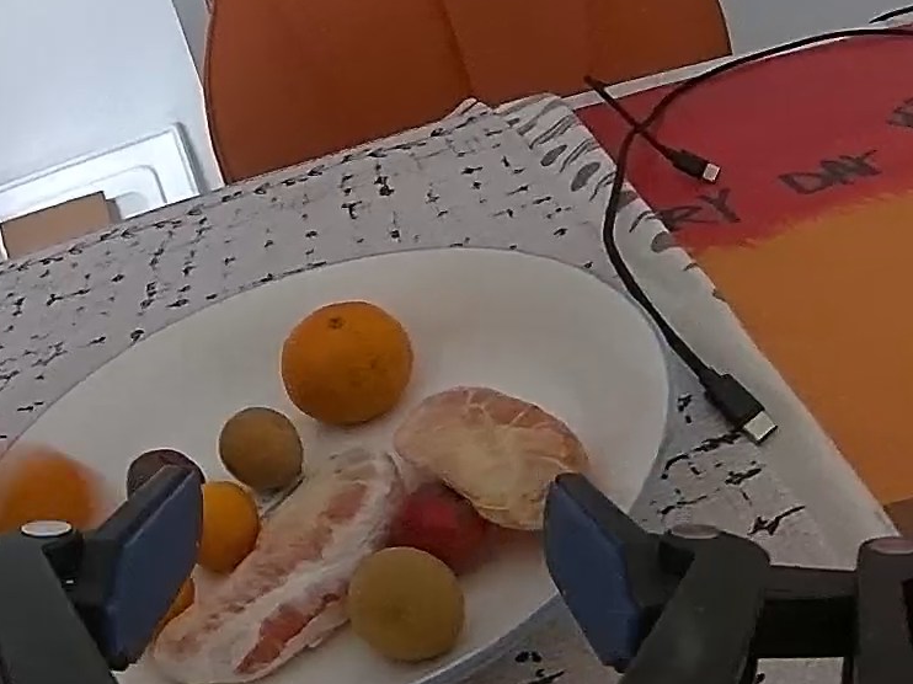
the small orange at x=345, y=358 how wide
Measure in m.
It measures about 0.042 metres.
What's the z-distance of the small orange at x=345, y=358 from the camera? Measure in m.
About 0.288 metres.
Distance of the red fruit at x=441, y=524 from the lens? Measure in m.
It's roughly 0.216 metres from the lens.
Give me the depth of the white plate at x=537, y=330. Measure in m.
It's about 0.279 metres away.
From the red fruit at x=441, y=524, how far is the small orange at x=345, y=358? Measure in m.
Approximately 0.083 metres.
